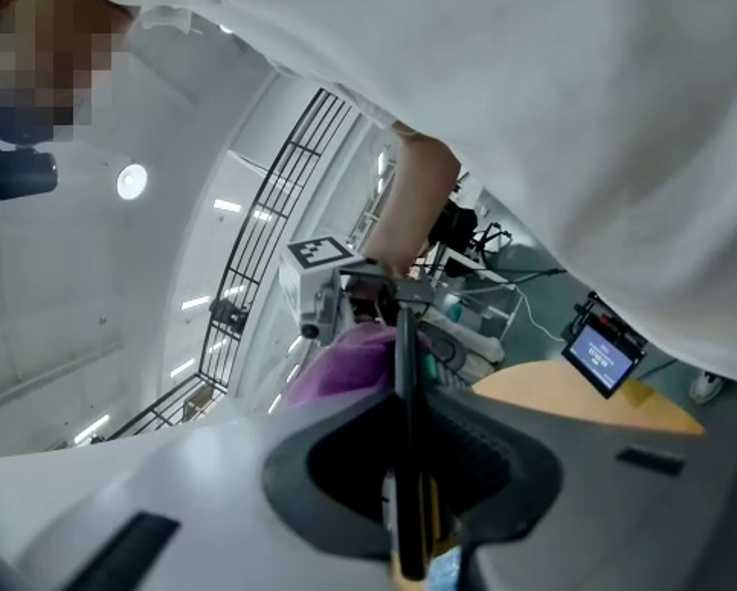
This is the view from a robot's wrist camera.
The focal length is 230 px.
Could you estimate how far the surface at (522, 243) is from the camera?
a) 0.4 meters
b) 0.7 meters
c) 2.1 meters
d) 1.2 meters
c)
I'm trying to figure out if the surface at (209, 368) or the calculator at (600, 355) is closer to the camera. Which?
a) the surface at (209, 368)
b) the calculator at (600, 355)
b)
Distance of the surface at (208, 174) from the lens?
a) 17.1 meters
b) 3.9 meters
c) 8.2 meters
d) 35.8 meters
b)
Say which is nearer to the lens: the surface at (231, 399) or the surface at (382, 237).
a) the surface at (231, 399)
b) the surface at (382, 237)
b)
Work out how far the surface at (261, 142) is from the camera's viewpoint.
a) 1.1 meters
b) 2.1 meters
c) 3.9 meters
c)
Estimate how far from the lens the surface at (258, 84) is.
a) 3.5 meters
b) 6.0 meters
a)
